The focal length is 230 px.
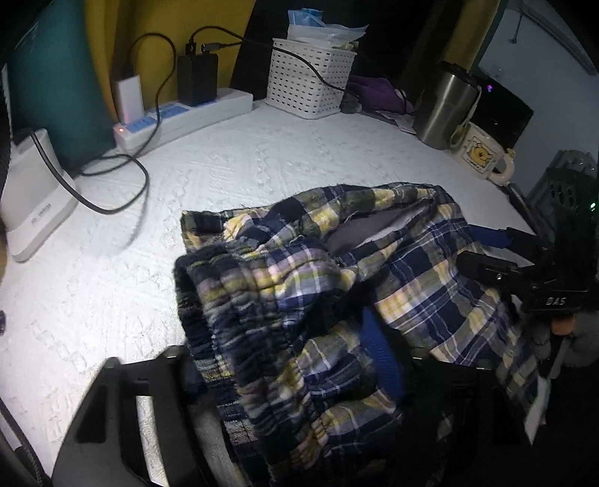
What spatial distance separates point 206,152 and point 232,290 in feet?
0.618

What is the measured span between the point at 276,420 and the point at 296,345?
3.2cm

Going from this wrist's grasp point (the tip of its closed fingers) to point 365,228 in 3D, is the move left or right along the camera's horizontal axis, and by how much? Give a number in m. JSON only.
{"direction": "right", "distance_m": 0.037}

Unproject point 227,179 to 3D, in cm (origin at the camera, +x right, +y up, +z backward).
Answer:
(-6.2, 6.0, -18.9)

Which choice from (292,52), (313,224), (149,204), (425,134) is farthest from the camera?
(425,134)

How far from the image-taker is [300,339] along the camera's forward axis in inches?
3.44

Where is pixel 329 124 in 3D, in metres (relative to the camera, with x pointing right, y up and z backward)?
(0.045, 0.178, -0.297)

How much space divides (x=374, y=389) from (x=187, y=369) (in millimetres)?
82

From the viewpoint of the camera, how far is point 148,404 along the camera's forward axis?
7.9 centimetres

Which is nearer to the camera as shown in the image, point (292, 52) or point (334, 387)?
point (334, 387)

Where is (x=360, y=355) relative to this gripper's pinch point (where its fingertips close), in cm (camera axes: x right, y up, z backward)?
(2.8, -1.4, 3.7)

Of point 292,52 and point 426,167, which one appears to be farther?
point 426,167

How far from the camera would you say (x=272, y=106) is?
0.308 metres

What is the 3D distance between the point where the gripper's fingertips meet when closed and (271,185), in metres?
0.111

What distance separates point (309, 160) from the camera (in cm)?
22.8

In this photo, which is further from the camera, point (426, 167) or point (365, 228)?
point (426, 167)

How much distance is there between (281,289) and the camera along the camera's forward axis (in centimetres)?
8.5

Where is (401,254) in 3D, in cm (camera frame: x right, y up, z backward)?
(6.5, -0.5, -13.4)

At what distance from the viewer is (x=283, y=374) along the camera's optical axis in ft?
0.257

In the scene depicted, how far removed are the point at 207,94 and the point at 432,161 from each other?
1.124ft

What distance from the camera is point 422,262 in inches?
5.22

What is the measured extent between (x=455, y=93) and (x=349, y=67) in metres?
0.184

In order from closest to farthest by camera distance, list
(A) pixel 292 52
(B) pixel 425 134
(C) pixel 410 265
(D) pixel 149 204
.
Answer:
(C) pixel 410 265
(D) pixel 149 204
(A) pixel 292 52
(B) pixel 425 134

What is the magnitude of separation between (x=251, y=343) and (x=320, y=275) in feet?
0.117

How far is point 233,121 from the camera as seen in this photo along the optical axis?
0.258 m

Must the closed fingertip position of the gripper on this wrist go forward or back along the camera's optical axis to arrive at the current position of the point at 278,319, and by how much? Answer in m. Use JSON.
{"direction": "back", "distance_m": 0.047}

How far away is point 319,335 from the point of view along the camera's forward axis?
93mm
